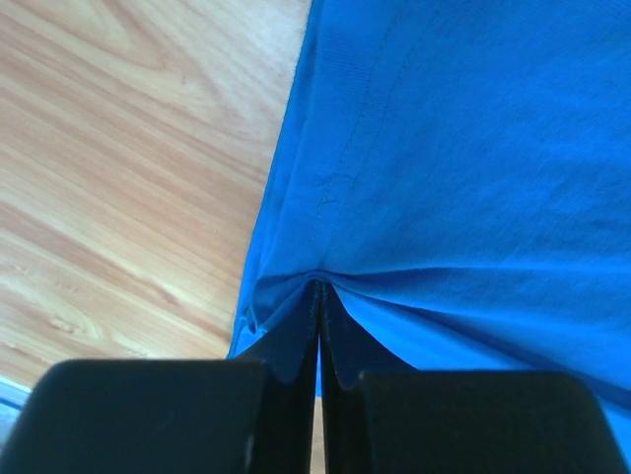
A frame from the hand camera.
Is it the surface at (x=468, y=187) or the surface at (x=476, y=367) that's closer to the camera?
The surface at (x=468, y=187), by the look of it.

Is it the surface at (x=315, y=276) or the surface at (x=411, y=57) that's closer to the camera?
The surface at (x=411, y=57), by the look of it.

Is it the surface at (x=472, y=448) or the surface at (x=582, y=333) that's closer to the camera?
The surface at (x=472, y=448), by the look of it.

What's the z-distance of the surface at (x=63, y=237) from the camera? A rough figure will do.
17 centimeters.

